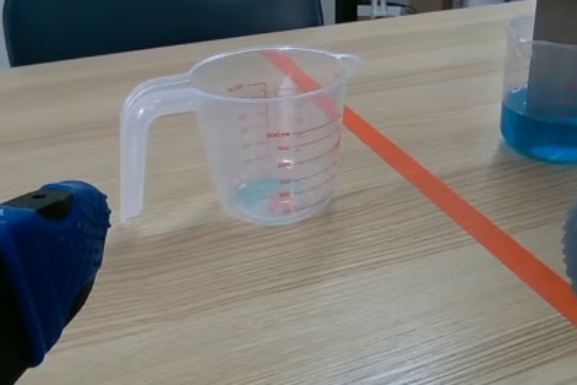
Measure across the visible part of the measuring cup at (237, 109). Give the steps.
True span: about 10.2 cm
Opposite edges: (233, 215), (240, 51)
Span in the image = sqrt((240 - 233)^2 + (215 - 51)^2) = 164 px
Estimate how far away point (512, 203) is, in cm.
35.8
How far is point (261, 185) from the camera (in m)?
0.32
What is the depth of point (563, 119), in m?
0.38
